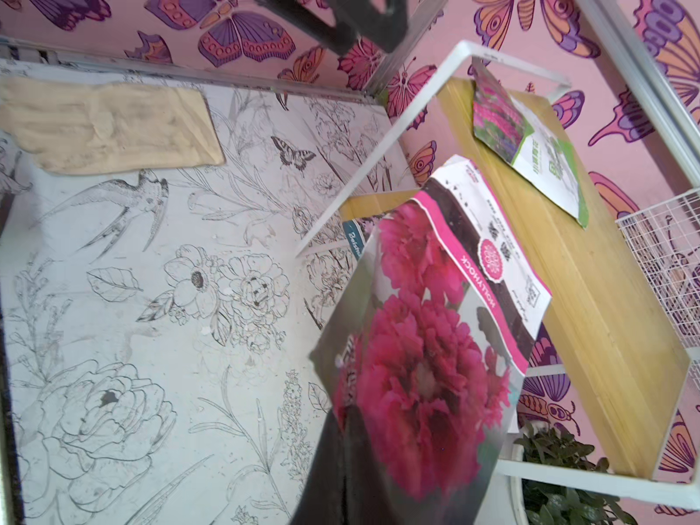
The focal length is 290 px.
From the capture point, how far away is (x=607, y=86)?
45.6 centimetres

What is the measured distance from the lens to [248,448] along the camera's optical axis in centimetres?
37.2

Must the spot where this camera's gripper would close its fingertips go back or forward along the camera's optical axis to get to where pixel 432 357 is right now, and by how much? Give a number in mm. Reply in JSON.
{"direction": "forward", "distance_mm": 33}

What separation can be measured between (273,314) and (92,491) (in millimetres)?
251

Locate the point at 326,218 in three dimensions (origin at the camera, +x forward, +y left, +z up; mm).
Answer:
(396, 32, 56)

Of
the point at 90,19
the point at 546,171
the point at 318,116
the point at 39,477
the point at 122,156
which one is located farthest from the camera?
the point at 318,116

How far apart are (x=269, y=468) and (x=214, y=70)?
25.96 inches

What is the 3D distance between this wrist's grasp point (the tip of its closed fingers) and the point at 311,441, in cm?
37.0

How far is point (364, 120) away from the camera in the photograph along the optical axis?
0.704 meters

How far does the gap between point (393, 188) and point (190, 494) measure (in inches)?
23.65

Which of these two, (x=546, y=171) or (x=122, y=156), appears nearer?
(x=546, y=171)

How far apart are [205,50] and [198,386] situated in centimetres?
54.6

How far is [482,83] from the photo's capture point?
24.6cm

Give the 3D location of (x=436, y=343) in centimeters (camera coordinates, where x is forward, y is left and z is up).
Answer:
(13.1, -3.8, -3.3)

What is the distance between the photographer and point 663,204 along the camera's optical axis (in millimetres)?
435

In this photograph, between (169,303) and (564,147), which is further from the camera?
(169,303)

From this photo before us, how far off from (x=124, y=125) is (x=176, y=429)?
388mm

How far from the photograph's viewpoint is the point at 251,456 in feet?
1.217

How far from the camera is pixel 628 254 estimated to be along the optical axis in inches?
11.97

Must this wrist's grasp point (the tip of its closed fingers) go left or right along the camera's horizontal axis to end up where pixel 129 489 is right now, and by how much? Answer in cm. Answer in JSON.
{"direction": "left", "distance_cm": 22.9}

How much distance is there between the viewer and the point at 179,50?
51.9 centimetres

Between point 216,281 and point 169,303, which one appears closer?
point 169,303

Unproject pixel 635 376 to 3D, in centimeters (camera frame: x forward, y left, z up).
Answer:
(22.4, -21.1, -7.8)

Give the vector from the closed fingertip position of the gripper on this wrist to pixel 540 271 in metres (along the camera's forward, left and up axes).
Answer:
(0.113, -0.134, 0.043)

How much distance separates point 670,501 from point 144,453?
433 mm

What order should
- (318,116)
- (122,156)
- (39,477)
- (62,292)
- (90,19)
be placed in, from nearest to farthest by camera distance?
(39,477), (62,292), (122,156), (90,19), (318,116)

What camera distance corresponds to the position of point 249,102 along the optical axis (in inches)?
21.47
